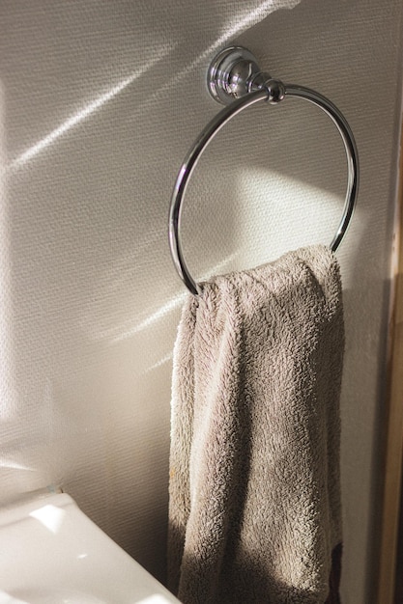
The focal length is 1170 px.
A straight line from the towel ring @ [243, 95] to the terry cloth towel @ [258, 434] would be 26.2 cm long.
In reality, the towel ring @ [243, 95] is 16.5 cm wide.
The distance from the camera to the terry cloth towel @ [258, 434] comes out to 90.9 cm.
